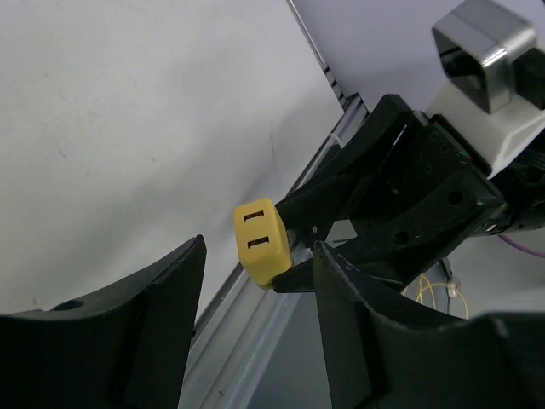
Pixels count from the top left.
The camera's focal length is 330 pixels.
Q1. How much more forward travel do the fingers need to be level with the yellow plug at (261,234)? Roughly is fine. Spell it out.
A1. Three centimetres.

